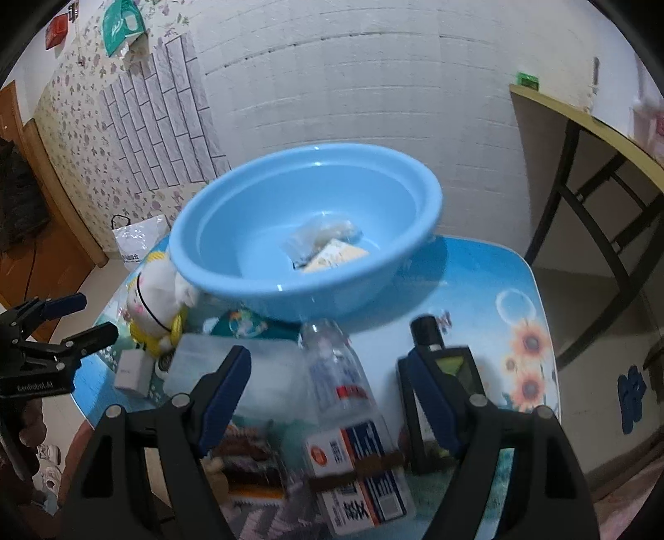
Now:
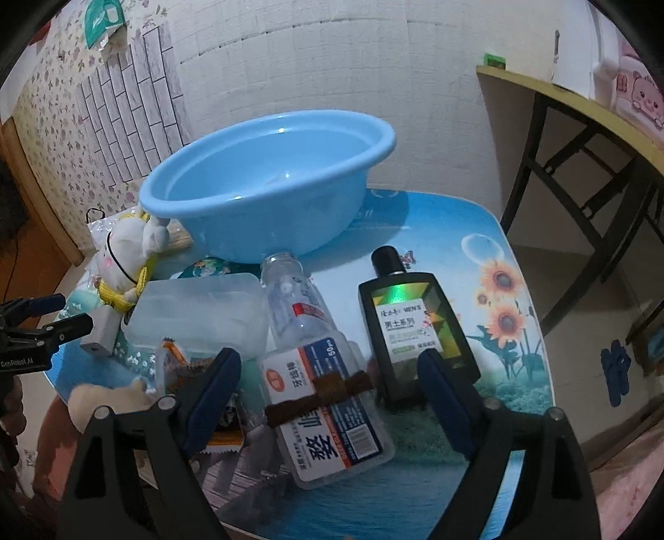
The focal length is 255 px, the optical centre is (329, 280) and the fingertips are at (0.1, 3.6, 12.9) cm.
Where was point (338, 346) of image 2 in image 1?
[377, 428]
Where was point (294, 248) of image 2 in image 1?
[334, 312]
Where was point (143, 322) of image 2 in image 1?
[181, 379]
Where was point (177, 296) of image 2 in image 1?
[216, 357]
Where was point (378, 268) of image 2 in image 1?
[416, 337]
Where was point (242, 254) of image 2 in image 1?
[280, 314]
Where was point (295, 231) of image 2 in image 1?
[335, 299]
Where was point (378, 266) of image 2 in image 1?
[416, 336]
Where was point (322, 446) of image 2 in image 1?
[356, 510]
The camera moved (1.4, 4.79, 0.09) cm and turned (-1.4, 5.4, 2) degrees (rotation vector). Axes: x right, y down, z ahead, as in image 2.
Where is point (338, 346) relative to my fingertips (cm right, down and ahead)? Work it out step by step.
Match in image 1: (377, 428)
Lens distortion: too large to triangulate
Estimated depth ≈ 13.5 cm
Right of the camera = (x - centre x) · depth / focal length = (338 - 329) · 13.5 / 255 = 0.5 cm
Down from the camera = (y - centre y) · depth / focal length = (346 - 280) · 13.5 / 255 = 3.5 cm
Offset = (right, down, depth) - fingertips = (0.5, 3.5, 13.5) - (0.1, 3.6, 12.9) = (0.4, -0.1, 0.6) cm
Between the fingers? maybe
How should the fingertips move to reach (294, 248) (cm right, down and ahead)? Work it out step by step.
Match in image 1: (334, 312)
Lens distortion: small
Corrected for the turn = (334, 312) rotated by (1.4, -5.4, -2) degrees = (311, 306)
Shift in y = 306 - 248 = 58 px
Pixels from centre = 306 - 280 = 26 px
Depth = (focal length · move down - pixels from centre · move ahead) / shift = (255 · 4.79 - 26 · 0.09) / 58 = (1221.45 - 2.34) / 58 = 1219.11 / 58 = 21.0 cm
Right of the camera = (x - centre x) · depth / focal length = (294 - 329) · 21.0 / 255 = -2.9 cm
Down from the camera = (y - centre y) · depth / focal length = (248 - 280) · 21.0 / 255 = -2.6 cm
Offset = (right, down, depth) - fingertips = (-2.9, -2.6, 21.0) - (0.1, 3.6, 12.9) = (-3.0, -6.2, 8.1) cm
Between the fingers? no
